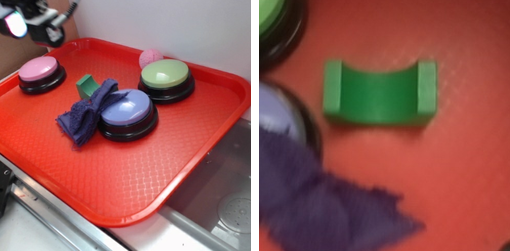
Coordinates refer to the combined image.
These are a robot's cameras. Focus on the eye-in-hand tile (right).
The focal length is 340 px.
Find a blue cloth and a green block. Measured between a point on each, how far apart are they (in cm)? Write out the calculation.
Blue cloth: pixel (313, 204), depth ≈ 15.9 cm
Green block: pixel (379, 92), depth ≈ 19.8 cm
Difference in the image plane ≈ 6.9 cm
Depth difference = 19.8 - 15.9 = 3.9 cm
Straight-line distance = √(difference in the image plane² + depth difference²) = √(6.9² + 3.9²) = 7.9 cm
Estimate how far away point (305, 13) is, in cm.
21.1
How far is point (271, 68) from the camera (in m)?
0.212
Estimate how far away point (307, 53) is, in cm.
21.5
